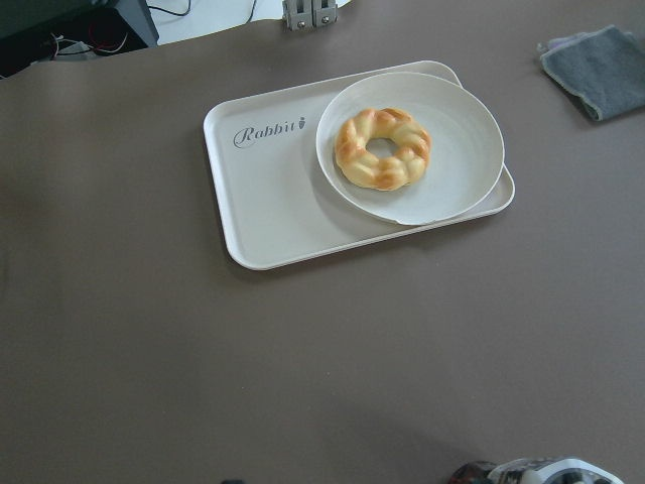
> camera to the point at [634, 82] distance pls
Its depth is about 21.9 in.
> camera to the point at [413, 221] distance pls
Its depth is about 18.9 in.
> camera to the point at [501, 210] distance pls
Its depth is about 19.4 in.
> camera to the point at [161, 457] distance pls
Its depth is about 15.6 in.
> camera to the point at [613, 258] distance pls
Its depth is about 18.3 in.
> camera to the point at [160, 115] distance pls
Its depth is about 22.0 in.
